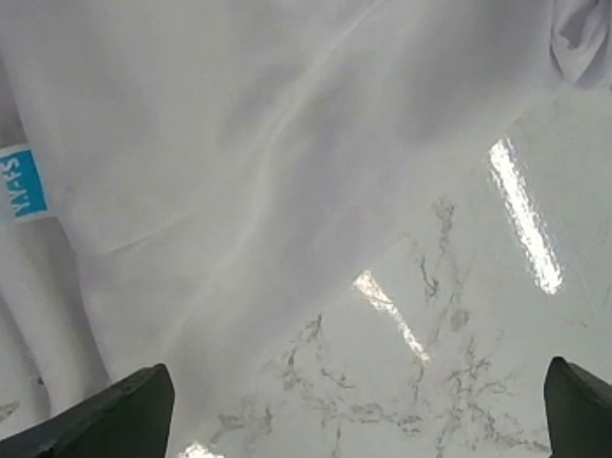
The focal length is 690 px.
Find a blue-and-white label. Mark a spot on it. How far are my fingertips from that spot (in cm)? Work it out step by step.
Where the fingertips would meet: pixel (353, 375), depth ≈ 14.9 cm
Blue-and-white label: pixel (20, 172), depth ≈ 20.2 cm
Forward = object depth - fingertip depth = 20.2 - 14.9 = 5.3 cm
Right of the fingertips ≈ -9.9 cm
Down from the fingertips ≈ -5.3 cm
Straight-line distance = sqrt(forward^2 + right^2 + down^2) = sqrt(5.3^2 + (-9.9)^2 + (-5.3)^2) = 12.4 cm
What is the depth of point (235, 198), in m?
0.249
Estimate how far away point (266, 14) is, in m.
0.215
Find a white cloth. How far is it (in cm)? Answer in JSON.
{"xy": [259, 58], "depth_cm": 21.8}
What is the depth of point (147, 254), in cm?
23.7
